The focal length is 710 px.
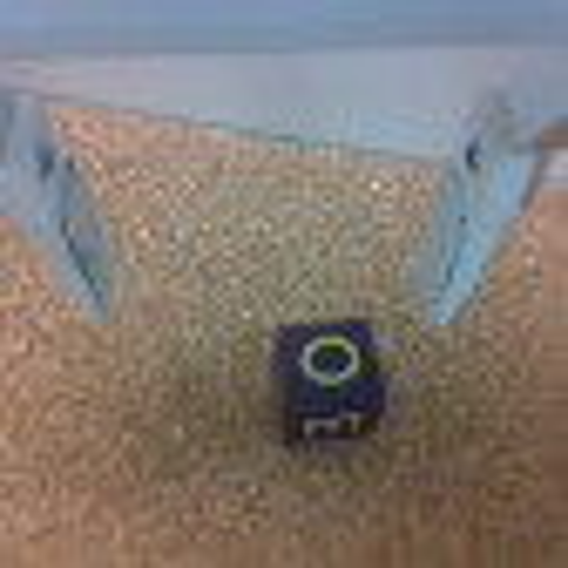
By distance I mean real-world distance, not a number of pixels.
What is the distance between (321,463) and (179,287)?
98 mm

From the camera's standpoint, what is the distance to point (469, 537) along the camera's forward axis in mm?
259

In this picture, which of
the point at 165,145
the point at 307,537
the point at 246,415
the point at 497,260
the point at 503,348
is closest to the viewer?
the point at 307,537

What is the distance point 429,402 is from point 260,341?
0.073 metres

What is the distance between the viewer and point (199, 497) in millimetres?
261

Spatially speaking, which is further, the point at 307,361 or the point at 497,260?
the point at 497,260

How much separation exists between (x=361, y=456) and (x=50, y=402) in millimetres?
122

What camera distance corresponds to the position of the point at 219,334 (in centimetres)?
29.8

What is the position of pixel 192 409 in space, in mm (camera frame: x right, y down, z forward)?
(-38, 49, 279)

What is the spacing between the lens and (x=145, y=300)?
30.5cm

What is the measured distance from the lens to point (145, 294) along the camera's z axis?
0.307 m

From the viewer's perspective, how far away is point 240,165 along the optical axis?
35.0 centimetres

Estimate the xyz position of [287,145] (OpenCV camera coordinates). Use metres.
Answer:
(-0.002, -0.071, 0.360)

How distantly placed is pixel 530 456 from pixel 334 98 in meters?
0.186

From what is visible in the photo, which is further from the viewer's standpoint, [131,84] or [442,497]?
[131,84]

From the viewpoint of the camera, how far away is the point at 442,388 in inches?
11.46

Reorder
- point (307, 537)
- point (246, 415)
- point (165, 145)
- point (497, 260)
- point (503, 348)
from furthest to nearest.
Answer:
point (165, 145)
point (497, 260)
point (503, 348)
point (246, 415)
point (307, 537)

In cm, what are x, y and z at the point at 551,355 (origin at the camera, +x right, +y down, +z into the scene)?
(11.0, 3.0, 30.3)

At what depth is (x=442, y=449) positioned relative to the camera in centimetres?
27.7

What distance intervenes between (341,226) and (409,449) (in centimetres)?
11.0

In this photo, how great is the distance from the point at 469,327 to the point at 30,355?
0.183 metres

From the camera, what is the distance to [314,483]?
0.874 ft

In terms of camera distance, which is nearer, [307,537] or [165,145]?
[307,537]
